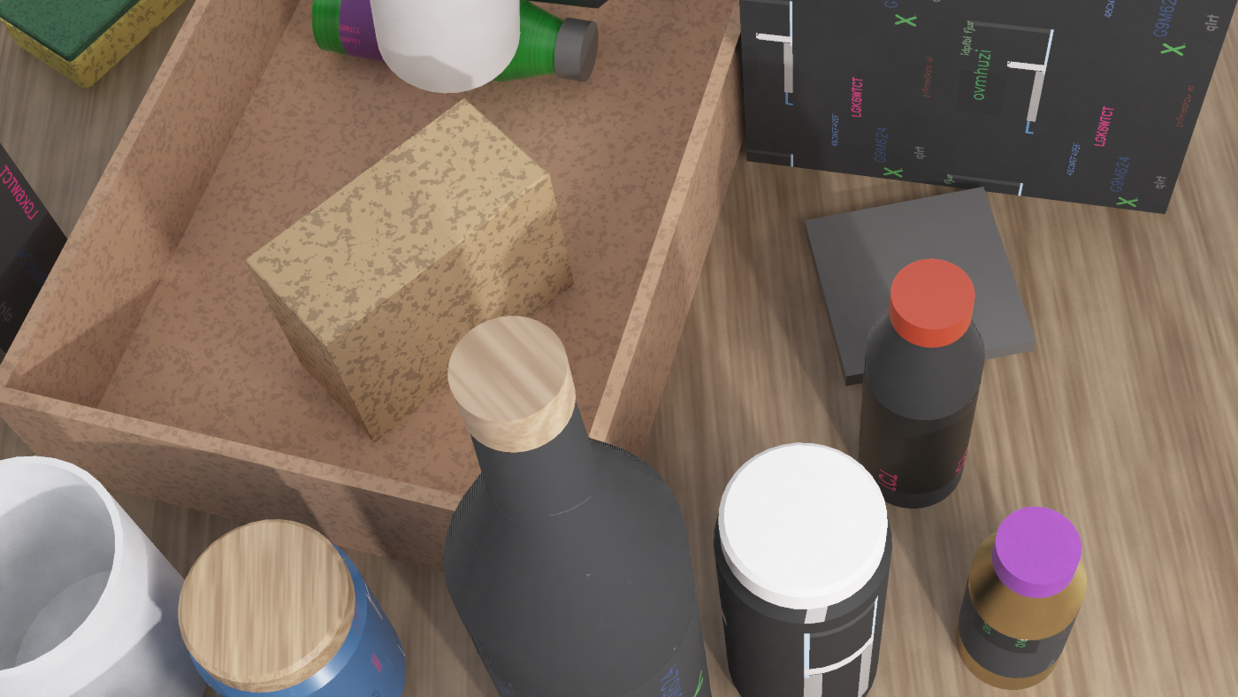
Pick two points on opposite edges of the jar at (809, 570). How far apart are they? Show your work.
Physical span ≈ 5.8 cm
Edges: (716, 570), (889, 570)
Apparent span = 889 - 716 = 173 px
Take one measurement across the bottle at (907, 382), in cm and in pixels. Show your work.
Physical span ≈ 4.4 cm
Edges: (863, 379), (979, 388)
Apparent span = √((979 - 863)² + (388 - 379)²) = 116 px
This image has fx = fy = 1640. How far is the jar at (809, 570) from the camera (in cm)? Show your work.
Depth = focal length · physical span / apparent span = 1640 · 5.8 / 173 = 55.0 cm
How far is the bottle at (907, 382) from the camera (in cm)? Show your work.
Depth = focal length · physical span / apparent span = 1640 · 4.4 / 116 = 62.2 cm
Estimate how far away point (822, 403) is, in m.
0.731
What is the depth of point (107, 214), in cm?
73.7
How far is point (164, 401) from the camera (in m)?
0.761
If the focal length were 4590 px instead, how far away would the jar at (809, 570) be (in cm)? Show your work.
Depth = focal length · physical span / apparent span = 4590 · 5.8 / 173 = 153.9 cm
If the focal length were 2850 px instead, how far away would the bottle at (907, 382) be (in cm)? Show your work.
Depth = focal length · physical span / apparent span = 2850 · 4.4 / 116 = 108.1 cm
